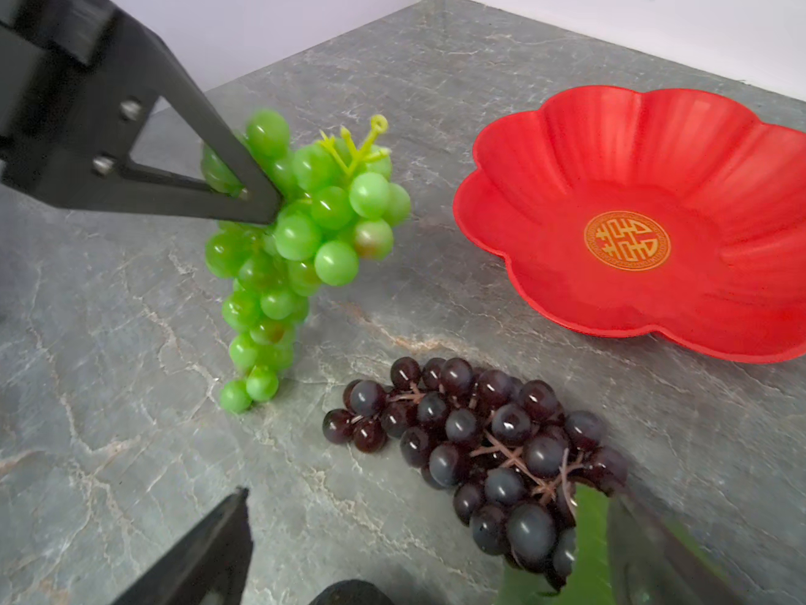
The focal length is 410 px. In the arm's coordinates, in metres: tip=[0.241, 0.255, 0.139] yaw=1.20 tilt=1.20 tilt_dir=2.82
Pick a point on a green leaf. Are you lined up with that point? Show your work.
Green leaf: pixel (524, 593)
Going straight down, the gripper lands at: (454, 597)
Offset right in the image ≈ 0.032 m
Offset up in the image ≈ 0.001 m
Image right, in the arm's axes = (cos(yaw), sin(yaw)) = (cos(1.20), sin(1.20)) = (0.362, 0.932)
Image up, in the arm's axes = (-sin(yaw), cos(yaw)) = (-0.932, 0.362)
Move = offset right × image right + offset up × image up = 0.032 × (0.362, 0.932) + 0.001 × (-0.932, 0.362) = (0.011, 0.030) m
Goal = tip + move = (0.241, 0.255) + (0.011, 0.030) = (0.252, 0.285) m
Length of the move = √(0.011² + 0.030²) = 0.032 m
Lined up (within 0.02 m)? 0.032 ≥ 0.02, so no
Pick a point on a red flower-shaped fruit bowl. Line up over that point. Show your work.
Red flower-shaped fruit bowl: pixel (667, 215)
Going straight down, the gripper lands at: (454, 597)
Offset right in the image ≈ 0.176 m
Offset up in the image ≈ 0.221 m
Image right, in the arm's axes = (cos(yaw), sin(yaw)) = (cos(1.20), sin(1.20)) = (0.362, 0.932)
Image up, in the arm's axes = (-sin(yaw), cos(yaw)) = (-0.932, 0.362)
Move = offset right × image right + offset up × image up = 0.176 × (0.362, 0.932) + 0.221 × (-0.932, 0.362) = (-0.142, 0.244) m
Goal = tip + move = (0.241, 0.255) + (-0.142, 0.244) = (0.099, 0.499) m
Length of the move = √((-0.142)² + 0.244²) = 0.282 m
Lined up to begin with (within 0.02 m)? 0.282 ≥ 0.02, so no
